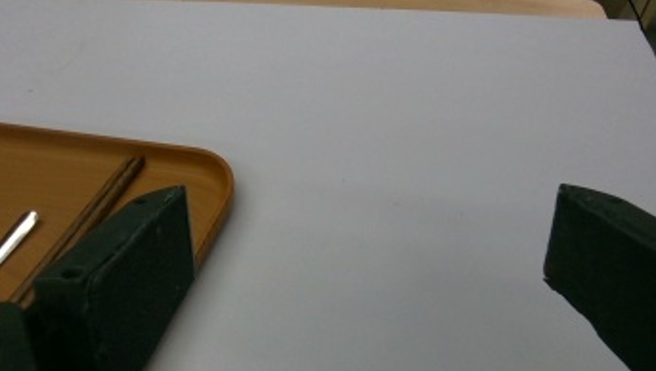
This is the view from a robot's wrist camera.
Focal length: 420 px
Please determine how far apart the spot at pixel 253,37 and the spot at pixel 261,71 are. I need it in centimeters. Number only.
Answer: 5.6
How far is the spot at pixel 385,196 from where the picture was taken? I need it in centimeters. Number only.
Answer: 21.1
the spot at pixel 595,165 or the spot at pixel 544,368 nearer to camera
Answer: spot at pixel 544,368
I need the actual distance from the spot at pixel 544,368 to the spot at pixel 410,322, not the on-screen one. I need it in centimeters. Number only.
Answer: 4.9
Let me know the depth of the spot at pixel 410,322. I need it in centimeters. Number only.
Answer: 16.4
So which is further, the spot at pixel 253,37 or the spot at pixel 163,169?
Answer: spot at pixel 253,37
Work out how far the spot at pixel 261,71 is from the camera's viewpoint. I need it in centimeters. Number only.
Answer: 30.4
